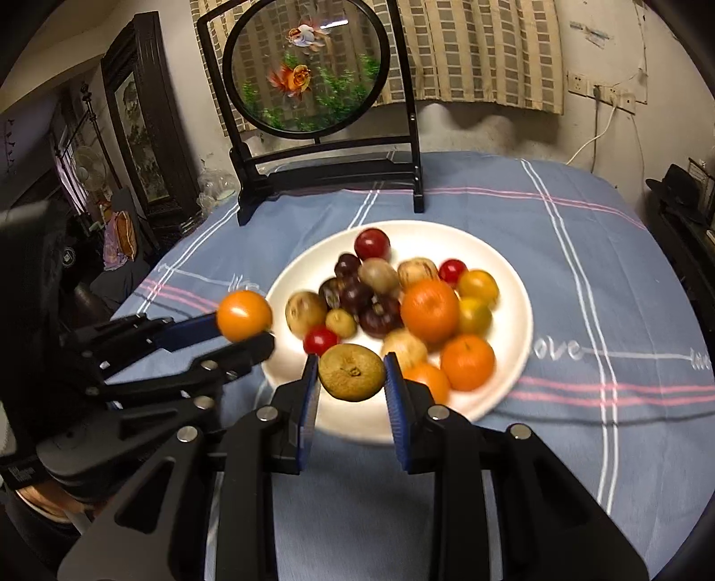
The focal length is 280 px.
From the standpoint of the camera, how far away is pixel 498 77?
0.564 meters

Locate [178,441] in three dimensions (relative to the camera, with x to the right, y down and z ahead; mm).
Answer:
(-49, 42, 57)

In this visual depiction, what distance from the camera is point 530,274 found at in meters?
0.261

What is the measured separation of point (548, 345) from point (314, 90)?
481 millimetres

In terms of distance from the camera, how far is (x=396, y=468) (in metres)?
0.169

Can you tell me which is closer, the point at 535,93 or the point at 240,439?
the point at 240,439

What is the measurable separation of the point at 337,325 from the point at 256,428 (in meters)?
0.174

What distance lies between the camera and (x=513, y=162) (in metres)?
0.452

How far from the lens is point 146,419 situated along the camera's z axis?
0.069m

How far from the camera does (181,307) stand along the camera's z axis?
33.9cm

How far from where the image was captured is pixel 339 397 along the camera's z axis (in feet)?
0.346

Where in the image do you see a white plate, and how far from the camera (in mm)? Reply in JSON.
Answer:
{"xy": [513, 286], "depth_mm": 229}

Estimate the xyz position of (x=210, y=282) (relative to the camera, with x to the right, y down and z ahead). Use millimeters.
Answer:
(-214, -14, 372)

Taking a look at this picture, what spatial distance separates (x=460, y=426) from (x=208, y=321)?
15.5 cm

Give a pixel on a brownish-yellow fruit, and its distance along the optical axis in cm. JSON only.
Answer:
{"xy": [351, 371], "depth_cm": 10.4}

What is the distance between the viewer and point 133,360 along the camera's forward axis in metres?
0.123

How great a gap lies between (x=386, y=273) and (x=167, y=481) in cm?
23.0

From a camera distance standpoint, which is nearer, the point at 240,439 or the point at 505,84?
the point at 240,439

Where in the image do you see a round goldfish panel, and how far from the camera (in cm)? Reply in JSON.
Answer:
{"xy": [309, 67], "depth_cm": 33.2}
